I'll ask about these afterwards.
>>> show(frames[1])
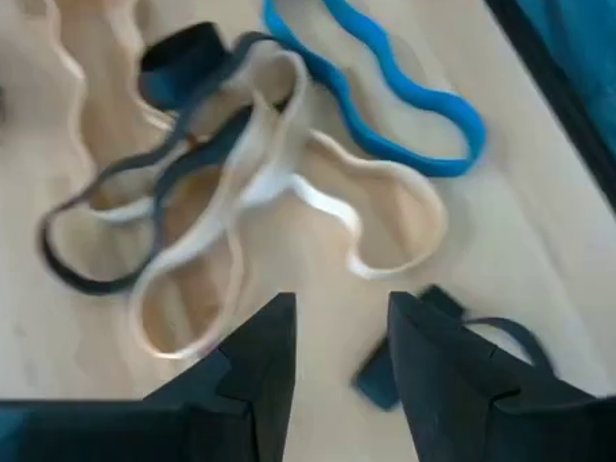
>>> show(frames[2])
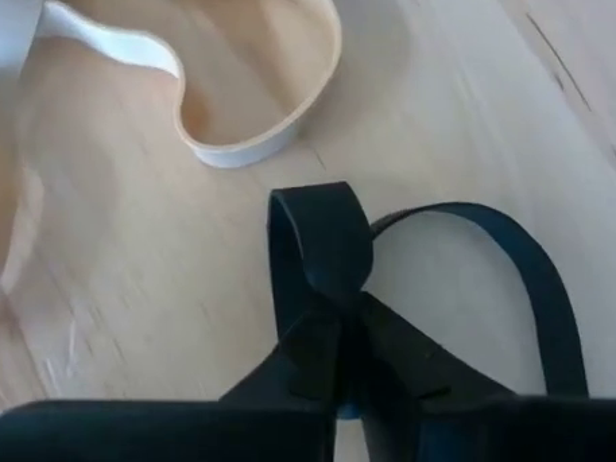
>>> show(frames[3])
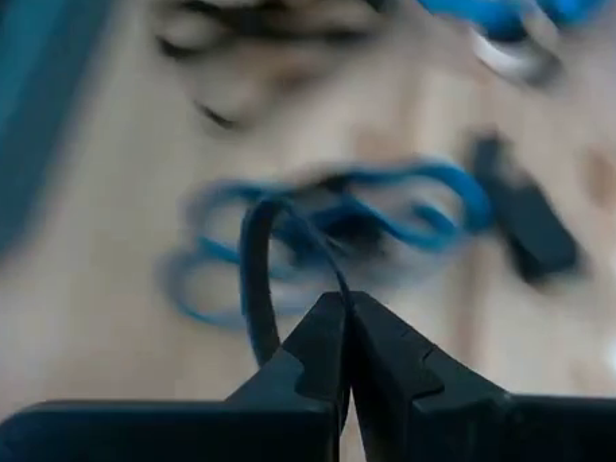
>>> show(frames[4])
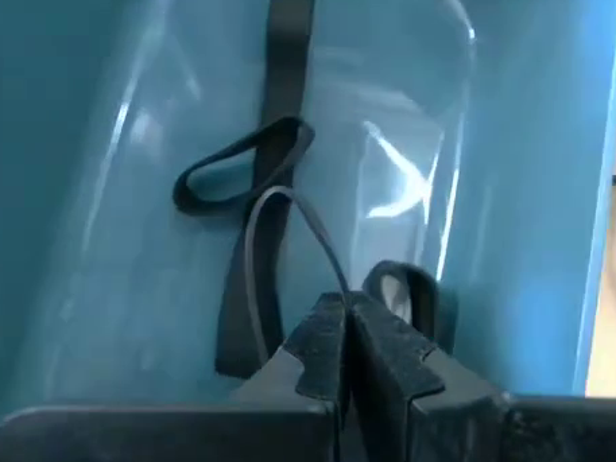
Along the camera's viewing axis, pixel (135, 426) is 35 mm out.
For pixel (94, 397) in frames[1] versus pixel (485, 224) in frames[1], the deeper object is pixel (485, 224) in frames[1].
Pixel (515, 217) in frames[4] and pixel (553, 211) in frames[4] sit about 18 mm from each other.
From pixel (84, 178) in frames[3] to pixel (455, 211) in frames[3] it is 213 mm.
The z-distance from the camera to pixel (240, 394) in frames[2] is 58 mm.
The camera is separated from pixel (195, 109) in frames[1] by 190 mm.
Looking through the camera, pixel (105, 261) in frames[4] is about 169 mm away.
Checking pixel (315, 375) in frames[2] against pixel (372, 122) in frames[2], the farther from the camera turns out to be pixel (372, 122) in frames[2].
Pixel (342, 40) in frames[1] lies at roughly 243 mm from the camera.
